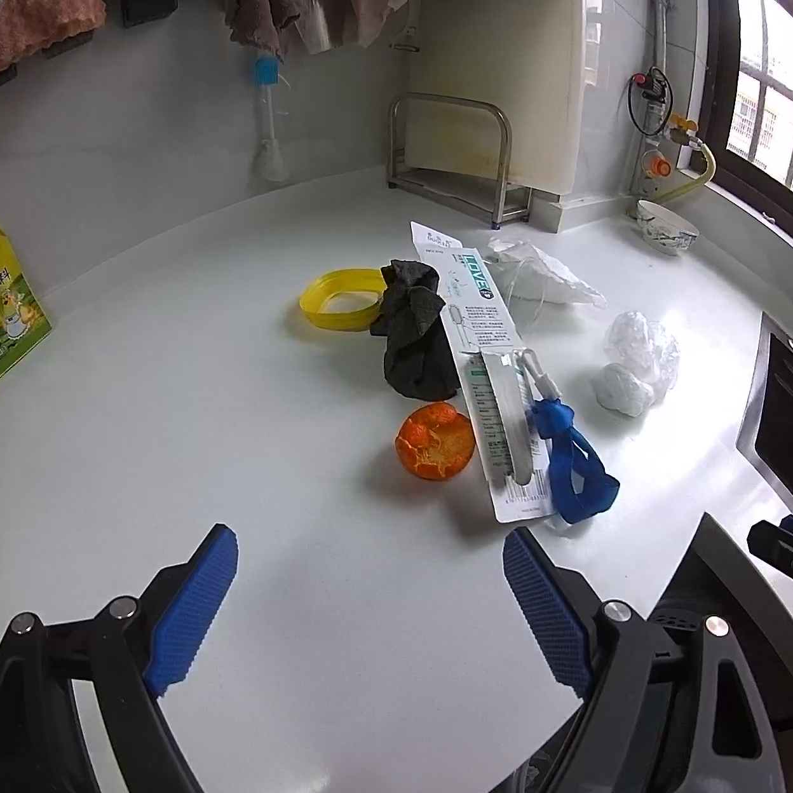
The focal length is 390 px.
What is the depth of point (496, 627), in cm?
17.0
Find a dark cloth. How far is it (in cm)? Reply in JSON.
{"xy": [415, 337], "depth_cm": 23.9}
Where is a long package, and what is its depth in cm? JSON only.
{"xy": [482, 375], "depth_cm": 22.5}
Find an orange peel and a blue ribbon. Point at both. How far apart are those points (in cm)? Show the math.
Orange peel: at (434, 442), depth ≈ 20.9 cm
Blue ribbon: at (574, 464), depth ≈ 21.8 cm
Difference in the image plane ≈ 9.3 cm
Depth difference = 21.8 - 20.9 = 0.9 cm
Total distance = √(difference in the image plane² + depth difference²) = √(9.3² + 0.9²) = 9.3 cm
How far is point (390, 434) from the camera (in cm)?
24.6
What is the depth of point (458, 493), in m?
0.219
